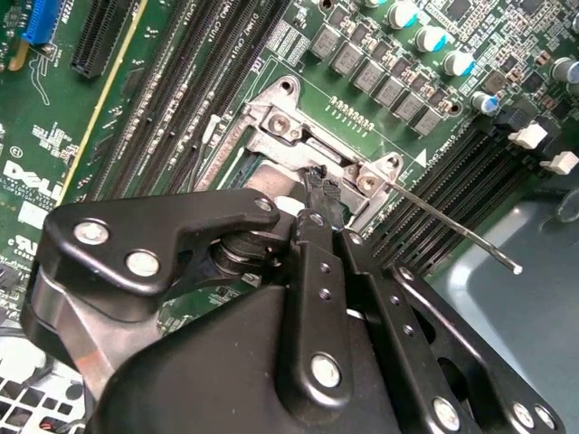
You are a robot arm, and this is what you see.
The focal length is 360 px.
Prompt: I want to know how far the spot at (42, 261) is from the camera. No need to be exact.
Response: about 0.07 meters

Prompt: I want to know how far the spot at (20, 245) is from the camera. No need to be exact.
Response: about 0.18 meters

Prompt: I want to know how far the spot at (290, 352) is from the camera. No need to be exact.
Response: about 0.06 meters

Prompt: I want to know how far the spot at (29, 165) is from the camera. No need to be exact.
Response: about 0.16 meters

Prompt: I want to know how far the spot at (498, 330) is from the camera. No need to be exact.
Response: about 0.15 meters

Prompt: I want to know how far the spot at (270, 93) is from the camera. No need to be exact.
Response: about 0.14 meters

